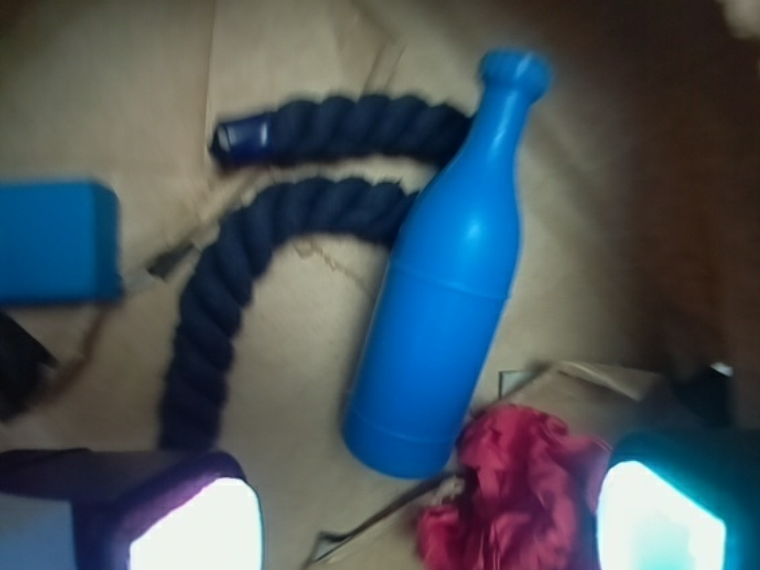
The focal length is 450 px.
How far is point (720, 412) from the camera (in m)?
0.15
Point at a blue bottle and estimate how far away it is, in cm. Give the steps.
Pixel: (443, 293)
Opposite edges: (387, 475), (520, 51)
Apparent size = √((520 - 387)² + (475 - 51)²) = 444 px
Physical size ≈ 11.3 cm
Distance = focal length · physical size / apparent size = 450 · 11.3 / 444 = 11.5 cm
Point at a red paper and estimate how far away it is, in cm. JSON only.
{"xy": [518, 499], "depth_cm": 12.5}
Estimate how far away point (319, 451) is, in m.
0.14
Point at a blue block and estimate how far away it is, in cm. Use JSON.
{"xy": [54, 239], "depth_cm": 10.3}
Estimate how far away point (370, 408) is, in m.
0.12
